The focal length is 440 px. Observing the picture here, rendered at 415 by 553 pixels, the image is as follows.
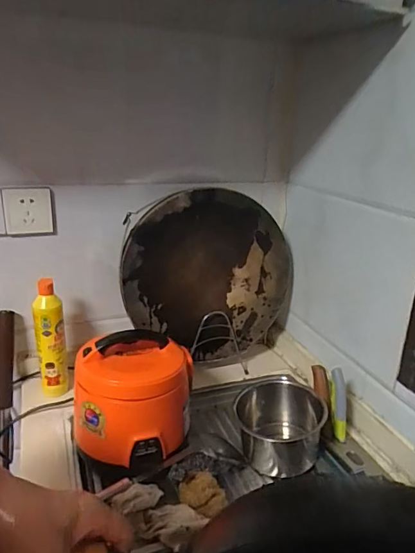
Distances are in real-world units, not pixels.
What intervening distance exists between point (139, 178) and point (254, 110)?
0.354 metres

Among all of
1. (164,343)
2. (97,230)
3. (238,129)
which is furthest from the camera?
(238,129)

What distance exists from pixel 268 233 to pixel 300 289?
0.211 metres

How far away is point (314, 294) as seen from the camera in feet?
3.445

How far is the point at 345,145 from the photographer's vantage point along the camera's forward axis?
2.590 feet

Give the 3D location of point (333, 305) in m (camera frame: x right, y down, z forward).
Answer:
(0.288, 0.067, 0.998)

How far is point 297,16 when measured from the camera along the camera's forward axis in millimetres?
720

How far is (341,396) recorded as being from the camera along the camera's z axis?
771 millimetres

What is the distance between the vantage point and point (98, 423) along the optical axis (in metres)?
0.666

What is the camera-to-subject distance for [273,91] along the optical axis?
1042mm

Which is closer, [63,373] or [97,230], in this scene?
[63,373]

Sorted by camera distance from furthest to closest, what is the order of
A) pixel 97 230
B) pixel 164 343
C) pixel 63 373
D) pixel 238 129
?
1. pixel 238 129
2. pixel 97 230
3. pixel 63 373
4. pixel 164 343

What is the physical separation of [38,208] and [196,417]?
504 millimetres

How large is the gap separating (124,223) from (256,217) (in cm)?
27.4

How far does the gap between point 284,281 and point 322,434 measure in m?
0.344

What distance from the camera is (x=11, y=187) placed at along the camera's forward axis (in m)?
0.799

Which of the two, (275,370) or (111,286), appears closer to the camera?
(111,286)

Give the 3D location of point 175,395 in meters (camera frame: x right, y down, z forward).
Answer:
(-0.050, 0.187, 0.687)

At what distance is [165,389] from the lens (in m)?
0.666

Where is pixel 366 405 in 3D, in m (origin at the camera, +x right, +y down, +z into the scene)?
(0.294, 0.240, 0.811)

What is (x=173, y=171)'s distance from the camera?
91.2 cm

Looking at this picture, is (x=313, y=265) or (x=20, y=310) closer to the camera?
(x=20, y=310)

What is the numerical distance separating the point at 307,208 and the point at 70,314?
1.829 ft
